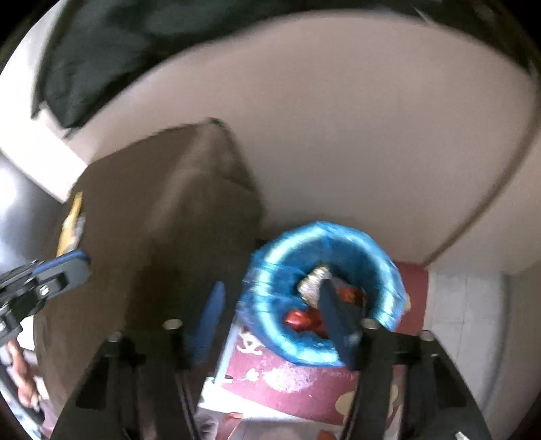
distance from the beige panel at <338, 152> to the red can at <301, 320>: 0.321 m
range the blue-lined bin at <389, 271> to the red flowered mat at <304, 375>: 0.397 m
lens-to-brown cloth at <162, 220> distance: 0.177 m
